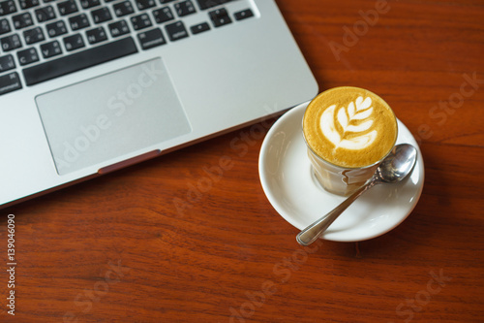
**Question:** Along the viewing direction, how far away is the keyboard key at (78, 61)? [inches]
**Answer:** Around 21.2in.

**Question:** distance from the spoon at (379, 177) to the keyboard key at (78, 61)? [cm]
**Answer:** About 25.2cm, straight-line.

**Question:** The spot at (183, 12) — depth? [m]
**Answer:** That's 0.555m.

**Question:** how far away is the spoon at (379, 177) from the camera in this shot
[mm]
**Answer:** That's 513mm.

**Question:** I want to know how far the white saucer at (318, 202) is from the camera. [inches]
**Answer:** Looks like 20.3in.

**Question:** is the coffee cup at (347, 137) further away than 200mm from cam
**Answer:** yes

